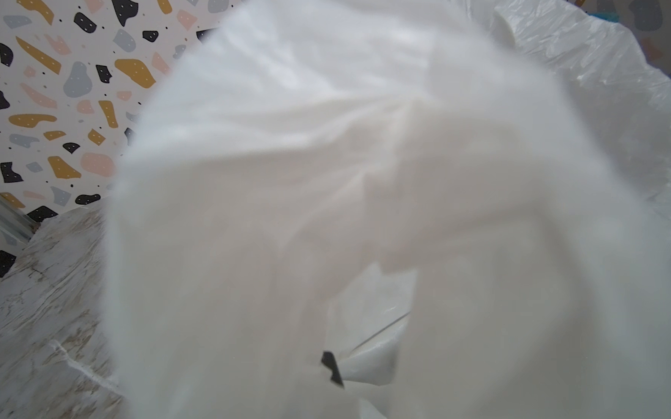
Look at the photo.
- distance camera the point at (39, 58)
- 16.5 inches
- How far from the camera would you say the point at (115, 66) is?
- 18.4 inches
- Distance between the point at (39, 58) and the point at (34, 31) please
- 1.5 inches
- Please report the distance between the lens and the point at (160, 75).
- 19.7 inches
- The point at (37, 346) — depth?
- 11.4 inches
